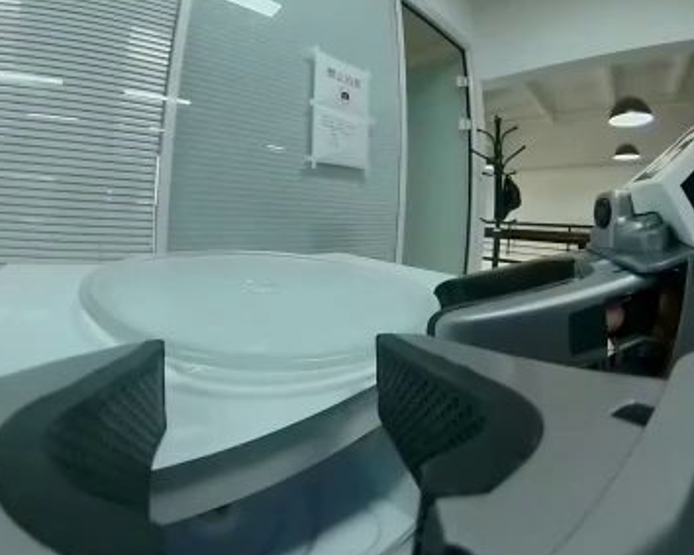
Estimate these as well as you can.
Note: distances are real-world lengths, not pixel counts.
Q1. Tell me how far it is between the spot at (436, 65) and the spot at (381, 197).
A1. About 1128 mm.

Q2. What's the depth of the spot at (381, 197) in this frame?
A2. About 1329 mm.

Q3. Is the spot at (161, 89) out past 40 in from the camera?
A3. No.

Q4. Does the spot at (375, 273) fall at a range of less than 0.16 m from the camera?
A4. No.

